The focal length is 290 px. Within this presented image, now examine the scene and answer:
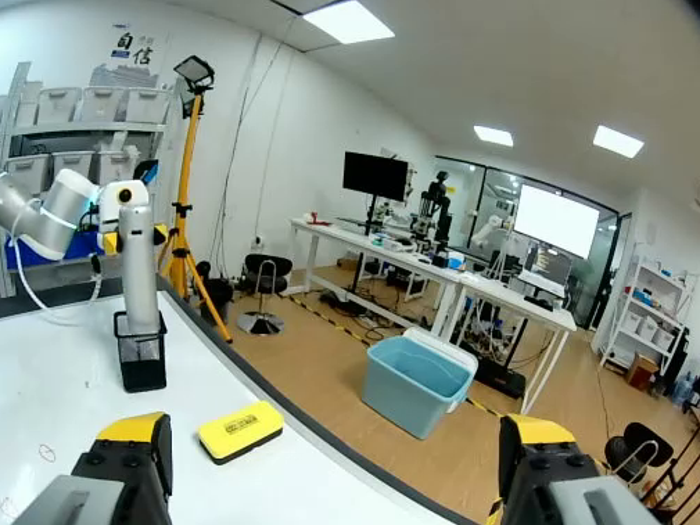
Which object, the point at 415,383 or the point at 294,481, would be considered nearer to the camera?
the point at 294,481

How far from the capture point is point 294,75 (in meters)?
2.72

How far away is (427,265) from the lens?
186.8 centimetres

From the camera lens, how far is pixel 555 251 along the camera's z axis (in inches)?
67.57

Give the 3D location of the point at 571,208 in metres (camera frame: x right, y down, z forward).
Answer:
(1.501, -0.410, 1.540)

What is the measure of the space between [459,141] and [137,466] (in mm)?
6004

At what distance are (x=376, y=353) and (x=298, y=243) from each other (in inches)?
86.78

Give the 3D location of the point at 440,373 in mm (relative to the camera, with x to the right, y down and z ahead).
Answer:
(530, 630, 1551)

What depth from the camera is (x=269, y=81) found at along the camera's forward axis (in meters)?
2.51

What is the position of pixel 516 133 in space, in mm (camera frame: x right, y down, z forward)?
(2534, -2027, 3635)

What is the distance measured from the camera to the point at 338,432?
49.85 inches

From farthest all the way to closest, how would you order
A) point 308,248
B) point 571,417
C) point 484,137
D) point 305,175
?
point 484,137 → point 308,248 → point 305,175 → point 571,417

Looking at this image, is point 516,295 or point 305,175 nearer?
point 516,295

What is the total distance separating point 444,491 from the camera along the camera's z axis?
96.6 centimetres

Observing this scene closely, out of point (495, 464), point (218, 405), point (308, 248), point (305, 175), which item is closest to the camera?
point (218, 405)

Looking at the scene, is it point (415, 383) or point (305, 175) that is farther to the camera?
point (305, 175)

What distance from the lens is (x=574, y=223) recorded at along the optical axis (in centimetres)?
154.1

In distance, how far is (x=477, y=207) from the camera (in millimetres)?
5432

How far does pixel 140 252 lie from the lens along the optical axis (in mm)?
302

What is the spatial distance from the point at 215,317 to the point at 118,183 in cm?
154.6

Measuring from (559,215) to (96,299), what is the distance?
236.2 cm

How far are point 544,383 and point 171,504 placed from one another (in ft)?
6.06

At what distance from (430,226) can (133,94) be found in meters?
3.25
